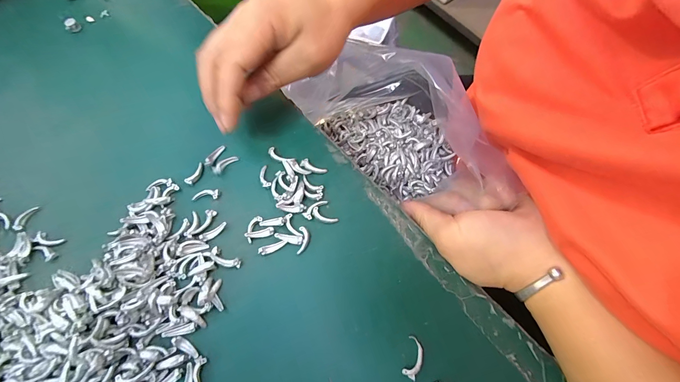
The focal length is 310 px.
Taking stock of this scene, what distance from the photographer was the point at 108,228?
0.23 metres

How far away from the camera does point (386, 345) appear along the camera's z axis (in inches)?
7.72

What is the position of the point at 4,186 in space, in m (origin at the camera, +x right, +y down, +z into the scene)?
(-0.264, -0.004, 0.247)

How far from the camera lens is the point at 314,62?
0.22m

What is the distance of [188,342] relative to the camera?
0.20 m

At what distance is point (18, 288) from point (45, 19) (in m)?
0.28

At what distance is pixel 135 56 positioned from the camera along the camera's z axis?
0.31 meters

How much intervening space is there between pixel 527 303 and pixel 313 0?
23.4cm

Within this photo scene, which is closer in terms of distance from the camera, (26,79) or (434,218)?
(434,218)

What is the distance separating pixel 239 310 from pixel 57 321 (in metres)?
0.10

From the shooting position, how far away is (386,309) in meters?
0.20

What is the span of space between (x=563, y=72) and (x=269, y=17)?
6.92 inches

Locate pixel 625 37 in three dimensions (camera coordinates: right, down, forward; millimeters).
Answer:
(141, -76, 154)

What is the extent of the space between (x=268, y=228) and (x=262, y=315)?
5.8 centimetres

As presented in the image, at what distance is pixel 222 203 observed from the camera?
23.6 cm

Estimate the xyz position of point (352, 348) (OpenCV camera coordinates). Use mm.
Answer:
(8, 99, 197)

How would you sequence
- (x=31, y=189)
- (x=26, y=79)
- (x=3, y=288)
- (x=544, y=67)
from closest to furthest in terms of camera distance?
(x=544, y=67) < (x=3, y=288) < (x=31, y=189) < (x=26, y=79)

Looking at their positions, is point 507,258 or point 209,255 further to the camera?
point 209,255

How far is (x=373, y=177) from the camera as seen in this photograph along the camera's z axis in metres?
0.30

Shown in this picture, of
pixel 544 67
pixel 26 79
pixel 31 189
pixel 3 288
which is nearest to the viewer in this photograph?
pixel 544 67

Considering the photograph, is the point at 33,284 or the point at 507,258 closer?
the point at 507,258

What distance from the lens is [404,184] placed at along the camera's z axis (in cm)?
30.3

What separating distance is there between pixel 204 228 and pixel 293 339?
0.10 m
